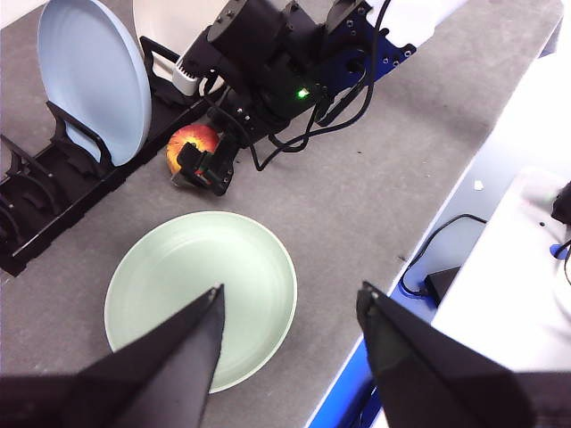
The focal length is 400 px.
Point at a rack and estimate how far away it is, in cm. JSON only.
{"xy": [50, 187], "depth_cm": 50.5}
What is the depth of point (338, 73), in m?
0.363
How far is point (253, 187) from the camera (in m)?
0.529
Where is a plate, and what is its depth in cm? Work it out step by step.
Position in the image: (199, 251)
Opposite edges: (123, 259), (288, 330)
Apparent size = √((288 − 123)² + (330 − 259)²) = 180 px
Real size ≈ 19.9 cm
Depth = focal length × real size ÷ apparent size = 400 × 19.9 ÷ 180 = 44.2 cm
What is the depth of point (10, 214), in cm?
47.7
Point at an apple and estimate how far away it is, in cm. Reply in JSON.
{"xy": [201, 135], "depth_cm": 48.9}
